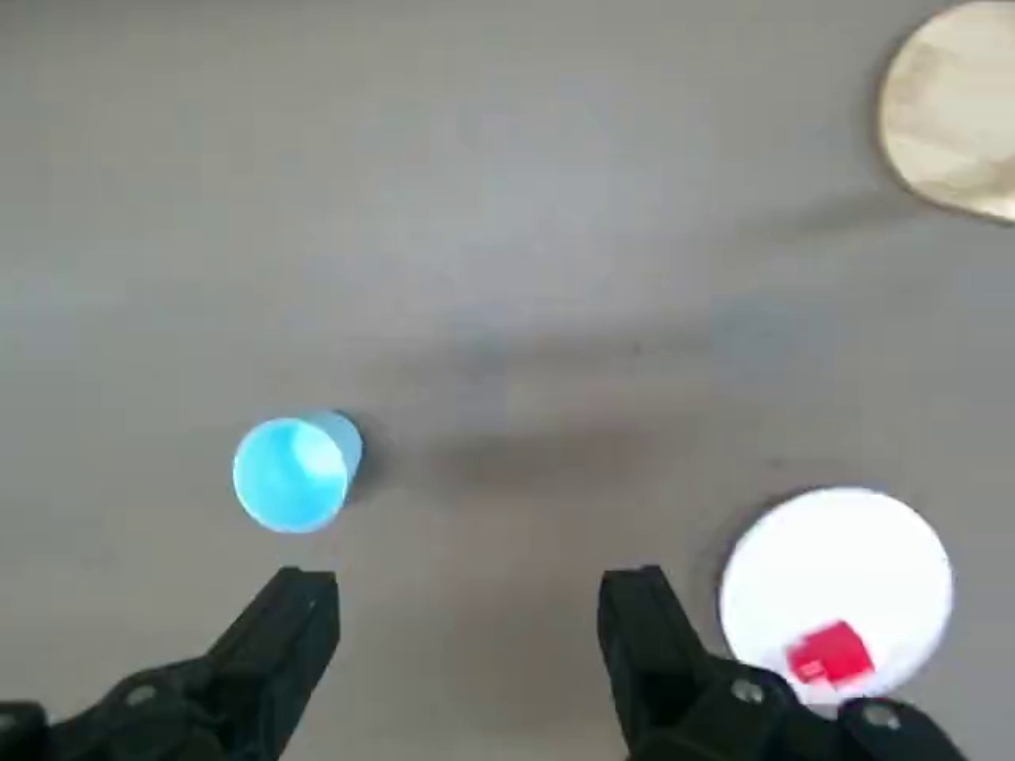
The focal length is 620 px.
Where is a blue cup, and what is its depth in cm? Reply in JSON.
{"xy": [294, 466], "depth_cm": 47.0}
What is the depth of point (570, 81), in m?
0.442
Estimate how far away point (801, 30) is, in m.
0.435
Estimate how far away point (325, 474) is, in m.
0.482
